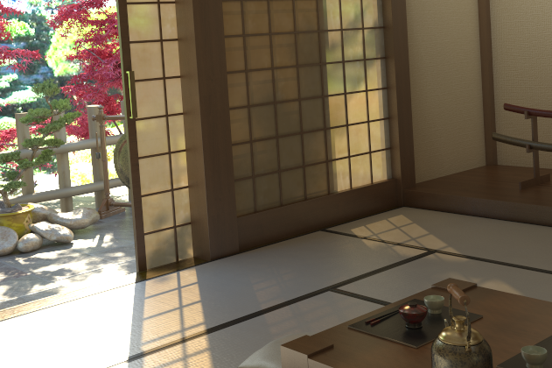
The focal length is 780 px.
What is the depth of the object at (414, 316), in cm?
277.9
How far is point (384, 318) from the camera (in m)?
2.880
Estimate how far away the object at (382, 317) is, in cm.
289.8
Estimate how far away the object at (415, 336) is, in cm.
283.4
